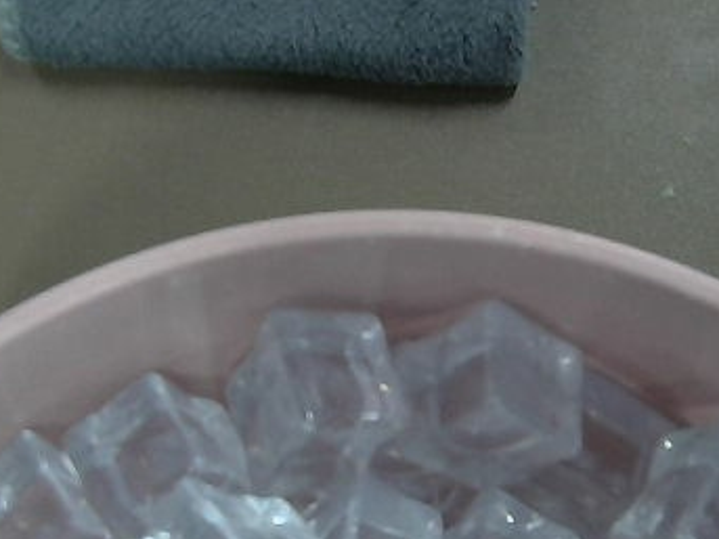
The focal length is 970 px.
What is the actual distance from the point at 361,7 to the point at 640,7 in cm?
6.8

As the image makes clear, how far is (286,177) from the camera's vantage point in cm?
23.3

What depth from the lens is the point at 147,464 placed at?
164mm

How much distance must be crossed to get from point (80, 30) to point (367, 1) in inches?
2.62

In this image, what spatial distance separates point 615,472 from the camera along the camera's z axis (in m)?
0.158

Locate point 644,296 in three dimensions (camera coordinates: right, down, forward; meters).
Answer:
(0.042, 0.004, 0.140)

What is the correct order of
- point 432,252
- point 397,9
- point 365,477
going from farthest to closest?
point 397,9 → point 365,477 → point 432,252

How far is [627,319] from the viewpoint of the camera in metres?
0.145

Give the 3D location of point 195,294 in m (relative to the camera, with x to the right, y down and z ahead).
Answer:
(-0.025, 0.004, 0.150)

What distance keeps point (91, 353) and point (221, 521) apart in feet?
0.117

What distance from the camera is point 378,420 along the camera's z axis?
16.1 centimetres

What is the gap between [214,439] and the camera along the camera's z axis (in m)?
0.165

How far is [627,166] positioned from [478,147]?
0.036 meters

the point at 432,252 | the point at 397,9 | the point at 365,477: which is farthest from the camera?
the point at 397,9

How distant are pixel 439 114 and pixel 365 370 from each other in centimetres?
9.3

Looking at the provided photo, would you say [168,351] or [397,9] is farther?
[397,9]

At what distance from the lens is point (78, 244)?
235 mm

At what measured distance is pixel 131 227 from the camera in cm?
23.5

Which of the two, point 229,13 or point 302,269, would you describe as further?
point 229,13

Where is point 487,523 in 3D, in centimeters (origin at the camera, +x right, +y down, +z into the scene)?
(2.2, 4.3, 16.3)

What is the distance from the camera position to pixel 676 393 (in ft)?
0.498

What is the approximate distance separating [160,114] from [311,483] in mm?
111

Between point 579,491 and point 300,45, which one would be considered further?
point 300,45
